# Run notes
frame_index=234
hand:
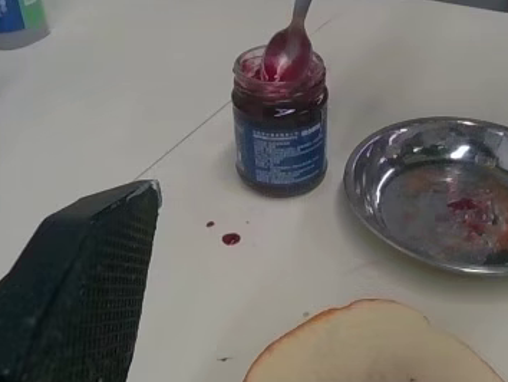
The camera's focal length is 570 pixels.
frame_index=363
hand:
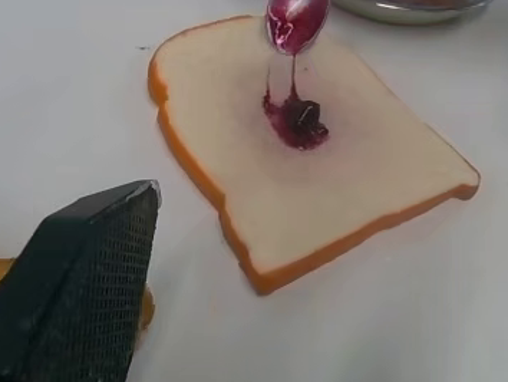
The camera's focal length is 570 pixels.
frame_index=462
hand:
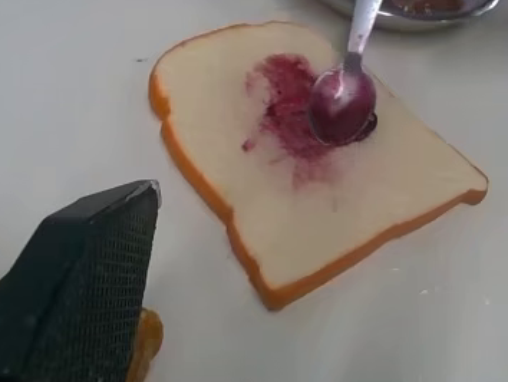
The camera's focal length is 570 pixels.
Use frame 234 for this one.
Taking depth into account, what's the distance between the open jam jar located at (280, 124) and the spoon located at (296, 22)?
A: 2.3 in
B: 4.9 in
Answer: A
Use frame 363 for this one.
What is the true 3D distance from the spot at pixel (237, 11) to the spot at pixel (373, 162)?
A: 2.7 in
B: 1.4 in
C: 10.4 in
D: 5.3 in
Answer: D
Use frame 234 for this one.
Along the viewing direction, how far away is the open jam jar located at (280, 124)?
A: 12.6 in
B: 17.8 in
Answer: A
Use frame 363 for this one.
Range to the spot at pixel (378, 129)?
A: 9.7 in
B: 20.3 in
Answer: A
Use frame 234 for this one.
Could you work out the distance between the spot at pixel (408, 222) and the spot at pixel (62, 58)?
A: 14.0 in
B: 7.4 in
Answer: A
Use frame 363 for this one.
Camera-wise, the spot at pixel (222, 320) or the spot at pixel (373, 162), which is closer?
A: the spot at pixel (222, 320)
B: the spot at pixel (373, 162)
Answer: A
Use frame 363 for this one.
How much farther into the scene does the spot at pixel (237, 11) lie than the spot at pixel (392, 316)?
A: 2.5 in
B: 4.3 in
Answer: B
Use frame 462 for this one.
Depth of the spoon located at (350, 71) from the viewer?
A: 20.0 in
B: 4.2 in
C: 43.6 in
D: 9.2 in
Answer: D
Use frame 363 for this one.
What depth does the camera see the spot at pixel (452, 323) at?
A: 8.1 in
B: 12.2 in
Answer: A
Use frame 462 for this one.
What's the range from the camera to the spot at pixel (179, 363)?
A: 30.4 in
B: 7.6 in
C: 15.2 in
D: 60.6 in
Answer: B
